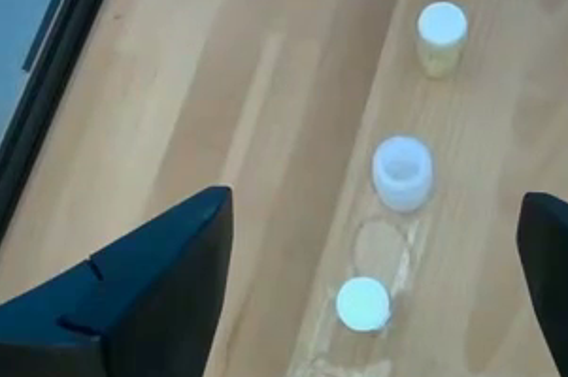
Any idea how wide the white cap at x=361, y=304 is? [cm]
2.7 cm.
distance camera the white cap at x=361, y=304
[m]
0.307 m.
